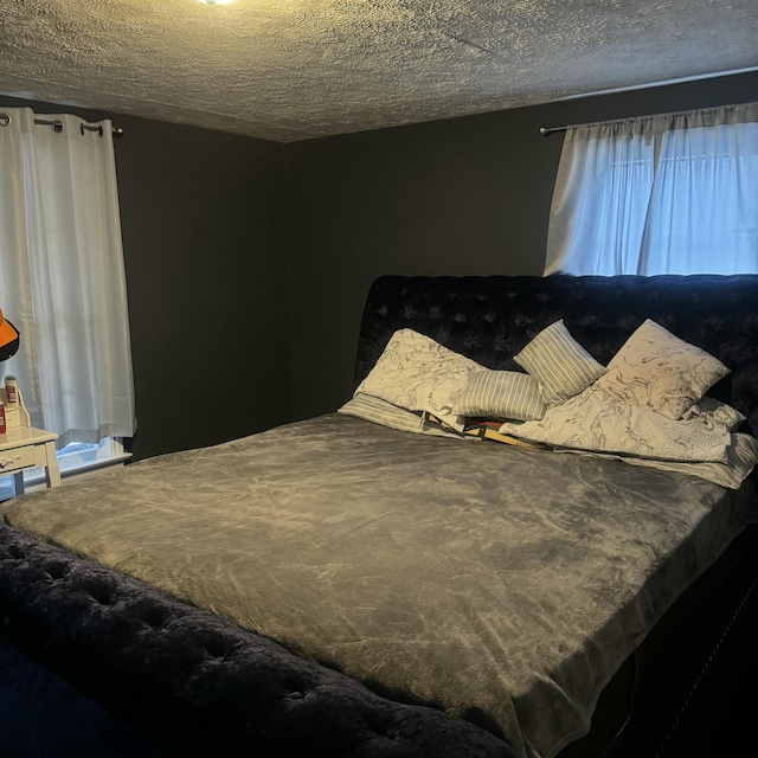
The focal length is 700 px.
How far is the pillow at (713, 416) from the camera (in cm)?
284.8
